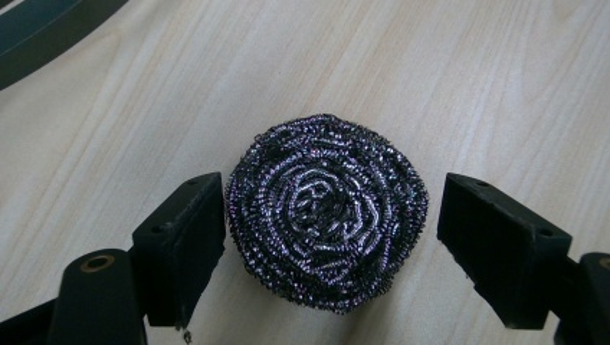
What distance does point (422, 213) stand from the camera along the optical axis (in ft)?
0.294

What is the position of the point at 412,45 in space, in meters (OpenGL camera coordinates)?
(0.046, 0.055, -0.135)

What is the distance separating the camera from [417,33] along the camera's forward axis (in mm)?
135

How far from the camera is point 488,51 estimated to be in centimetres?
13.6

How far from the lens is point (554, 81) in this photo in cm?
13.5

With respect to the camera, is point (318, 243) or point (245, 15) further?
point (245, 15)

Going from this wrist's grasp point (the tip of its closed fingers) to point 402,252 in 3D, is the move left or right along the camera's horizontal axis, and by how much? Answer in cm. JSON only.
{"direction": "right", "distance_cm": 1.7}

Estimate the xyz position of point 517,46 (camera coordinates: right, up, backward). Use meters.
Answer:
(0.094, 0.056, -0.137)

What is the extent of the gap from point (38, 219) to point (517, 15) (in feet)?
0.715

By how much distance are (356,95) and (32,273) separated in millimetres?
144

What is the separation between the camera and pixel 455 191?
0.296 feet

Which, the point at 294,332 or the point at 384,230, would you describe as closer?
the point at 384,230

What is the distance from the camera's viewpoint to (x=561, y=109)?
134 millimetres

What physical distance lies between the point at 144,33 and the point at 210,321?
0.120 m

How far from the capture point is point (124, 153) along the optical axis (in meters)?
0.124

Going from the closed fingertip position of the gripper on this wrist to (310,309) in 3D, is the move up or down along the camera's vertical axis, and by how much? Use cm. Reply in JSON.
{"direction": "down", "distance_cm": 4.5}

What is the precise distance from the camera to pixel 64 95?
12.6 centimetres

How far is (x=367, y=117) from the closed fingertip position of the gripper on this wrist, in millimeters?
38

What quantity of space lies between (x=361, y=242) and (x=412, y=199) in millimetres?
20

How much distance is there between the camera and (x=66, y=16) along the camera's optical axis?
4.61 inches

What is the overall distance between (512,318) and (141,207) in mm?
124

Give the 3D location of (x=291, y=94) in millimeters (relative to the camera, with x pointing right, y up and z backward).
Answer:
(-6, 33, -130)

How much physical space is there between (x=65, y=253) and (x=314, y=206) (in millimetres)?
102

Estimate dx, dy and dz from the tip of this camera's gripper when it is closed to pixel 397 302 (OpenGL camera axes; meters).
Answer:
(0.026, -0.043, -0.007)

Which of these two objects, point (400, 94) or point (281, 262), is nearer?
point (281, 262)
